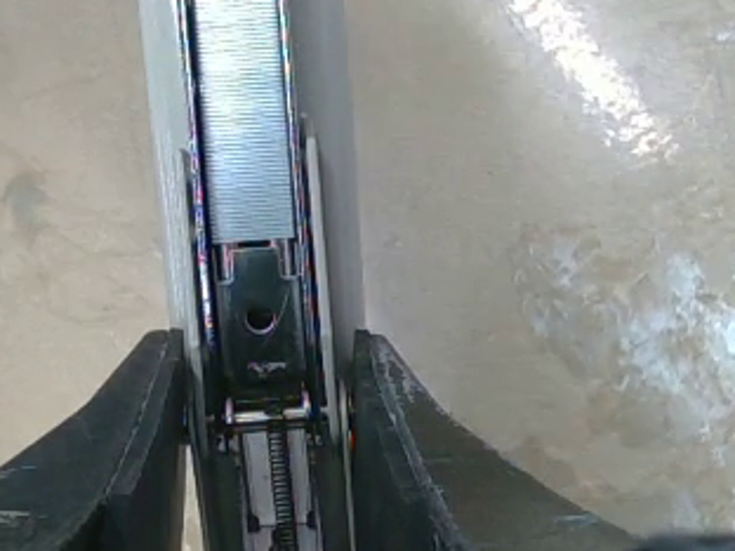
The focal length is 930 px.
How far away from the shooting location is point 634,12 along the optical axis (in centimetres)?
22.9

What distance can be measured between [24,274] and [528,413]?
0.154 m

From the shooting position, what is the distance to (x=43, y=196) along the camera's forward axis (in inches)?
10.86

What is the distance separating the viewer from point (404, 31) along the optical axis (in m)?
0.247

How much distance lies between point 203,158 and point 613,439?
0.131 m

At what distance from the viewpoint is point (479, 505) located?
0.080 metres

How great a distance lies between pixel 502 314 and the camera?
0.751ft

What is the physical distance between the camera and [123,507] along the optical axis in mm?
78

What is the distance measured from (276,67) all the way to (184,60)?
0.50 inches

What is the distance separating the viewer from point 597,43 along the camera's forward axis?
0.231m

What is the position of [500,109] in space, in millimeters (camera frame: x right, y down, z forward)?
(33, -42, 236)

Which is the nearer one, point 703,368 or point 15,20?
point 703,368

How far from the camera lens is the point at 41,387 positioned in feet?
0.874

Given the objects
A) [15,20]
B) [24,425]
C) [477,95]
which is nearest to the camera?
[477,95]

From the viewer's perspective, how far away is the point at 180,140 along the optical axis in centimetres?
12.7

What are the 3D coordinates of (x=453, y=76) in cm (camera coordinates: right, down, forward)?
(2.2, -5.1, 24.1)

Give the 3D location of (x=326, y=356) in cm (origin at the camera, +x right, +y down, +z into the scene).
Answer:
(-0.6, 1.1, 13.2)

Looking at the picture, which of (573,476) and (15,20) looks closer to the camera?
(573,476)

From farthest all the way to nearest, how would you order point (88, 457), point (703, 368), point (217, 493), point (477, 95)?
1. point (477, 95)
2. point (703, 368)
3. point (217, 493)
4. point (88, 457)

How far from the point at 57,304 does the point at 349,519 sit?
16.0 centimetres

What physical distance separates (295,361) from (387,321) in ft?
0.352

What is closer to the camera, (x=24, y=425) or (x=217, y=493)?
(x=217, y=493)

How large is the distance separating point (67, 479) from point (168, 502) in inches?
0.75
